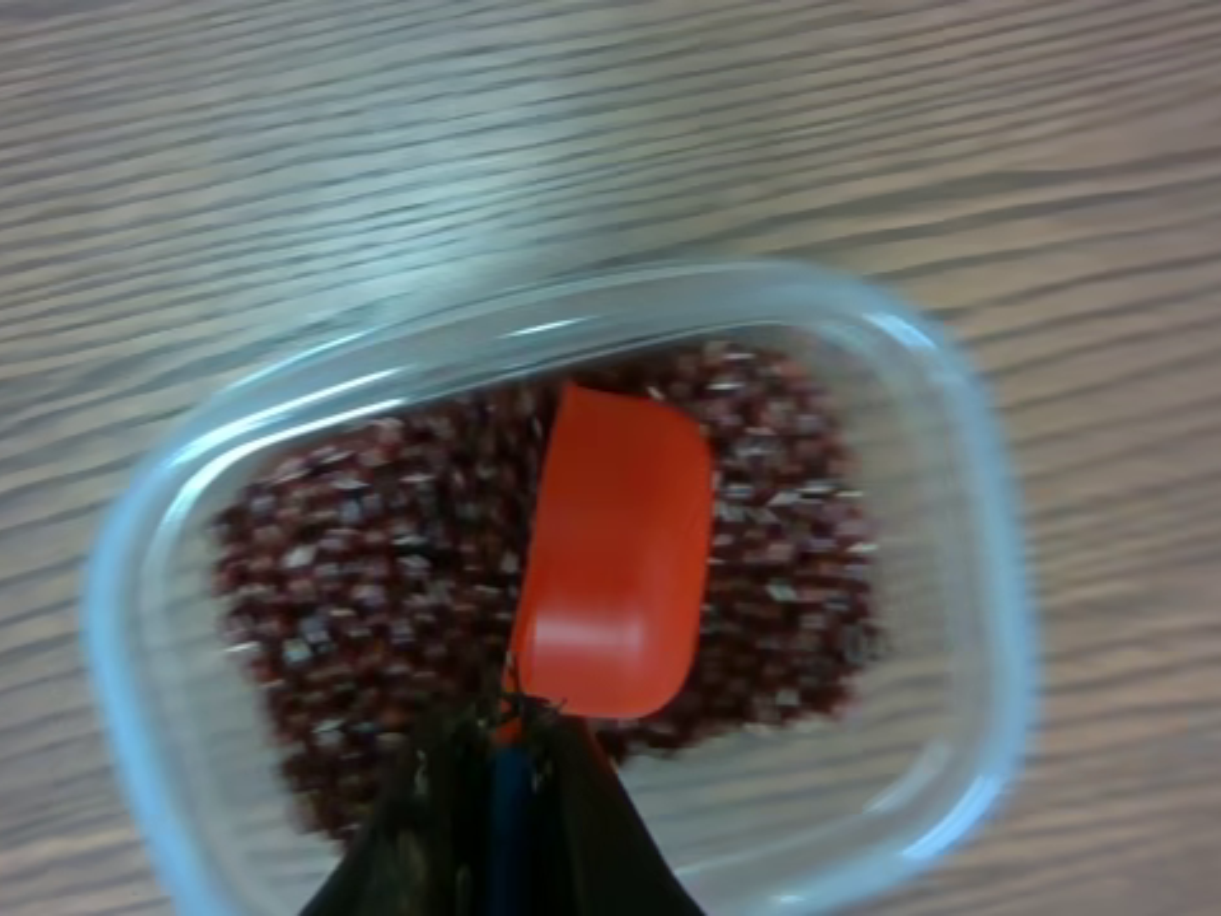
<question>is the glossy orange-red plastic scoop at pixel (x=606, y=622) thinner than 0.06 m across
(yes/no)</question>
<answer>yes</answer>
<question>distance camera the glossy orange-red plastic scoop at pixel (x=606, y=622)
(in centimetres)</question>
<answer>14.5 cm</answer>
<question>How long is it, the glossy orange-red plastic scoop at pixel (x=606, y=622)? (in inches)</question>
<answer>2.3 in</answer>
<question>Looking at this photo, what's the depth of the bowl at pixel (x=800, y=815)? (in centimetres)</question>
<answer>22.6 cm</answer>
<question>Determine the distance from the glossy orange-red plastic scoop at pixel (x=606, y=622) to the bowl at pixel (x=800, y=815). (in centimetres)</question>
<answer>12.3 cm</answer>
